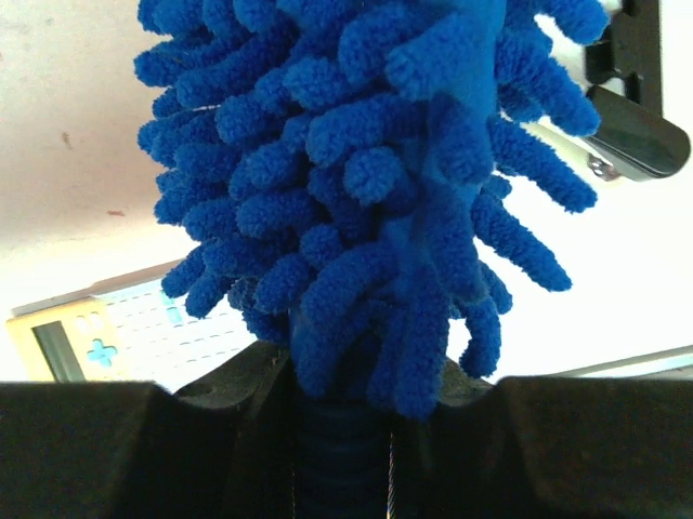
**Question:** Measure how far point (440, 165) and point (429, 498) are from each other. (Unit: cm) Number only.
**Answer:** 5.4

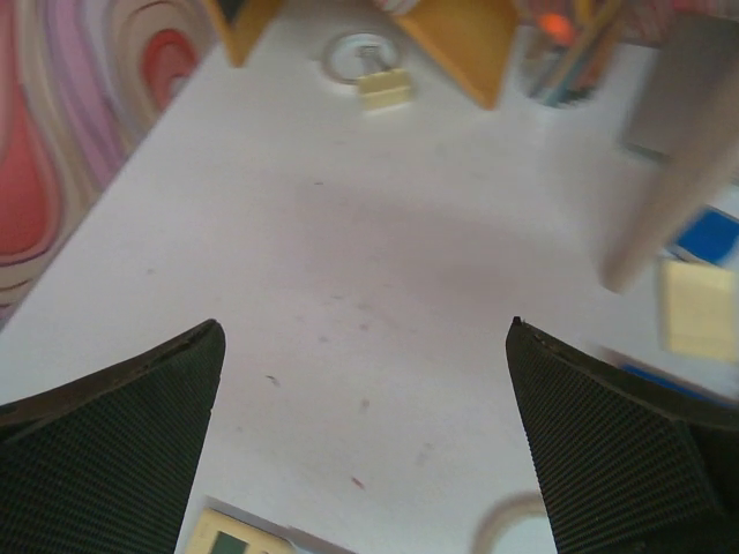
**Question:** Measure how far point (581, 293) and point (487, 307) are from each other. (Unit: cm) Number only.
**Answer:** 7.8

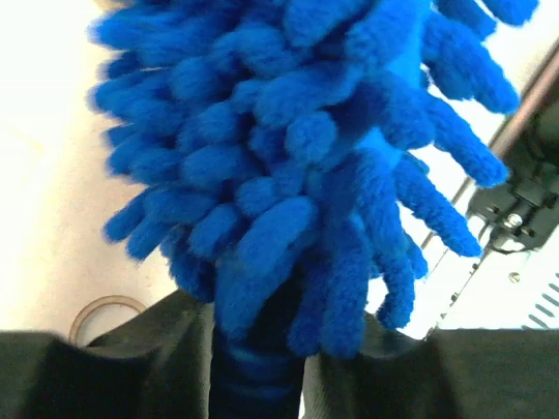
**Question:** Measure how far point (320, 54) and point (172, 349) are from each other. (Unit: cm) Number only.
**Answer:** 6.3

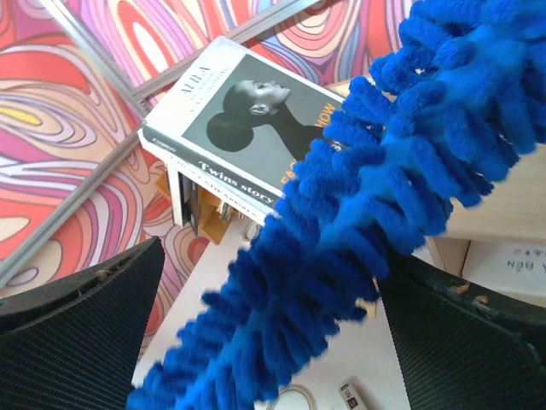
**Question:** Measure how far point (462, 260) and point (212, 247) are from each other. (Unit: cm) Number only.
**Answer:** 73.8

